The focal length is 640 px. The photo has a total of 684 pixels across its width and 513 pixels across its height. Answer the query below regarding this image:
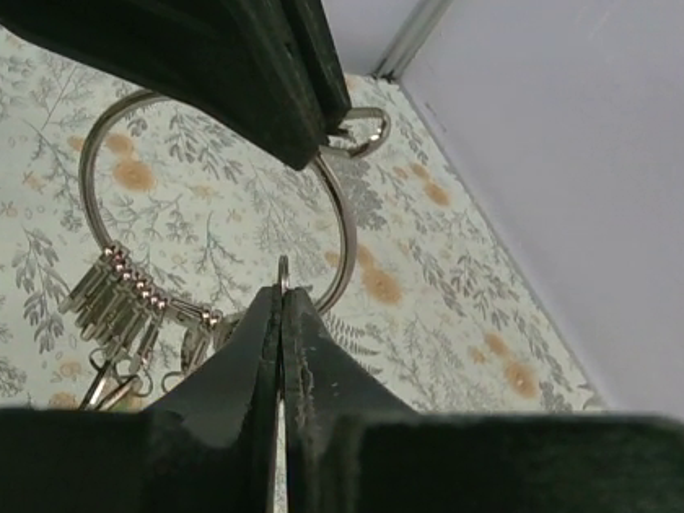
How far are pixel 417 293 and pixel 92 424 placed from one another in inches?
25.36

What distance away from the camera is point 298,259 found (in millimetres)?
606

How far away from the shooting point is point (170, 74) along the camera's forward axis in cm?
13.9

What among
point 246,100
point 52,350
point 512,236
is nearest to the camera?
point 246,100

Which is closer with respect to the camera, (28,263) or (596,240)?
(28,263)

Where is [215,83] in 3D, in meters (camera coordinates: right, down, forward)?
(-0.028, -0.038, 0.136)

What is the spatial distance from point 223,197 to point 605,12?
1.623 ft

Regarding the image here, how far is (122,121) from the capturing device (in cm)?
59.7

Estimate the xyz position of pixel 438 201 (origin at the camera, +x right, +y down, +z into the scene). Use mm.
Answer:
(120, -70, 814)

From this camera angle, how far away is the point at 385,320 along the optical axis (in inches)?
24.34

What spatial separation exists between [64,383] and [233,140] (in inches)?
13.31

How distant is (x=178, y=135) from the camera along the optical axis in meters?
0.626

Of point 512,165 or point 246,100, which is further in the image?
point 512,165

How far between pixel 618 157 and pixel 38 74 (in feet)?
2.045

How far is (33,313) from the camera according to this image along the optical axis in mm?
427

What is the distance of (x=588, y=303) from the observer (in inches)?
30.19

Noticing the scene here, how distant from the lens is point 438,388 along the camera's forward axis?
0.599 meters

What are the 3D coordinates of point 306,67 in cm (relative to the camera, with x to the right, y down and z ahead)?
(-0.8, -4.0, 13.4)

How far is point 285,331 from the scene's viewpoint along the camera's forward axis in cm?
11.5

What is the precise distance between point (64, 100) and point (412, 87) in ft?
1.872

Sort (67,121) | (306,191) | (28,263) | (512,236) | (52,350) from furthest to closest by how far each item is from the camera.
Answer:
(512,236)
(306,191)
(67,121)
(28,263)
(52,350)

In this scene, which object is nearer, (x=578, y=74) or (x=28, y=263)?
(x=28, y=263)

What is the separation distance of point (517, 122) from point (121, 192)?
0.531m
